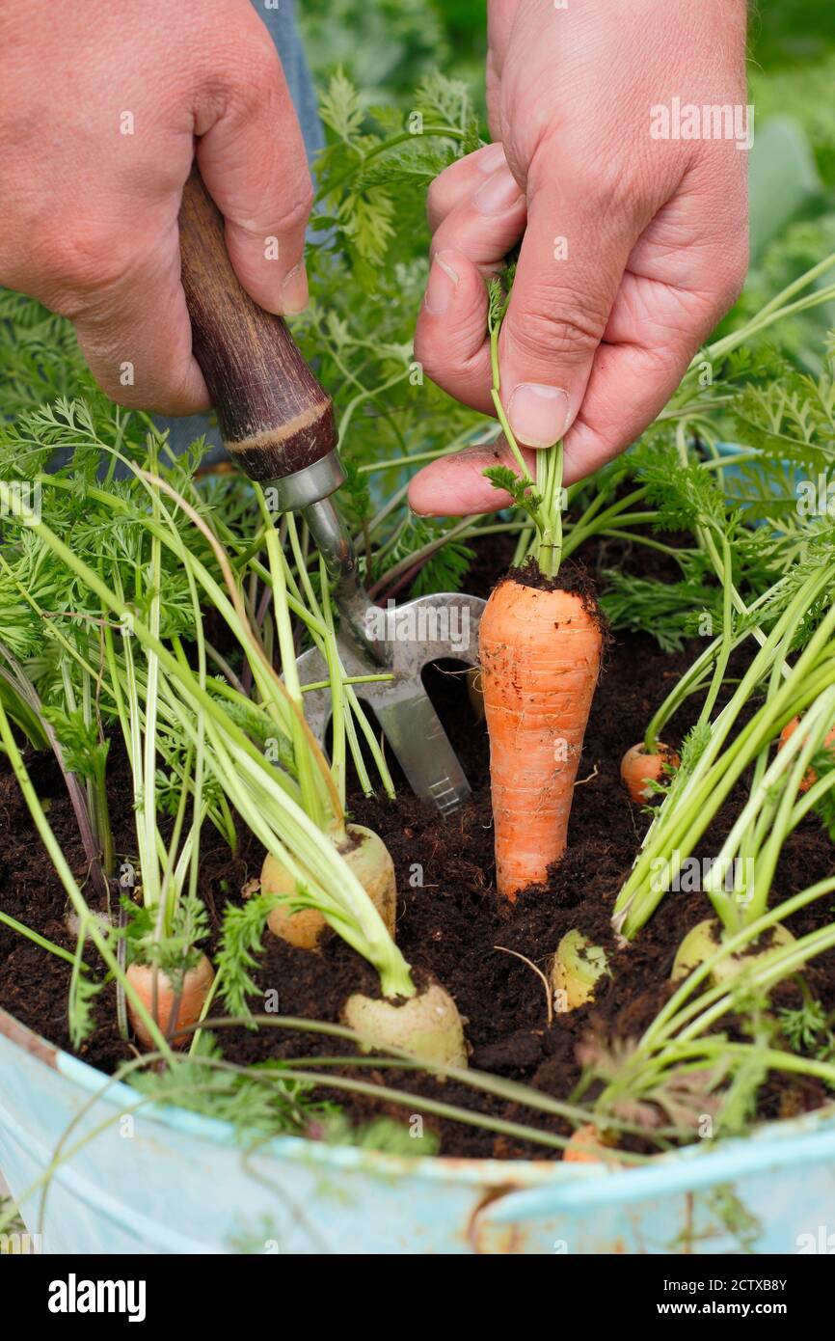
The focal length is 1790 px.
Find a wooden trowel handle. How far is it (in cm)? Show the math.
Pixel: (247, 357)
Edges: (185, 185), (295, 470)
Span in the image = sqrt((295 - 185)^2 + (470 - 185)^2) = 305 px
Real span: about 8.8 cm
Distance = focal length * real span / span in the image = 1790 * 8.8 / 305 = 51.6 cm
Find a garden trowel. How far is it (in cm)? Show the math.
Pixel: (309, 478)
Edges: (185, 189), (459, 801)
Span in the image = sqrt((459 - 185)^2 + (801 - 189)^2) = 671 px
Real span: about 19.9 cm
Distance = focal length * real span / span in the image = 1790 * 19.9 / 671 = 53.1 cm
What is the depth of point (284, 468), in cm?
52.7
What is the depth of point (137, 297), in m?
0.494
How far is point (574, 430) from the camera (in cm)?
56.0
